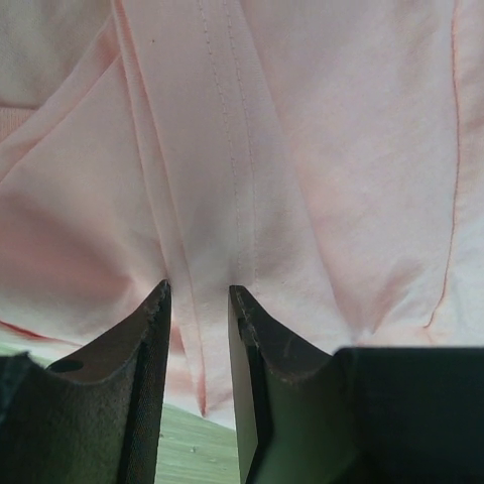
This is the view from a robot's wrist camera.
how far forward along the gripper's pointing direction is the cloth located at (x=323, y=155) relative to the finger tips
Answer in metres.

0.038

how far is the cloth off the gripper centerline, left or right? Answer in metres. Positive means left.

-0.046

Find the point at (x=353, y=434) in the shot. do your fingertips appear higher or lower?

higher

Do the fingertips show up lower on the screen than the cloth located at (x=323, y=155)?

yes

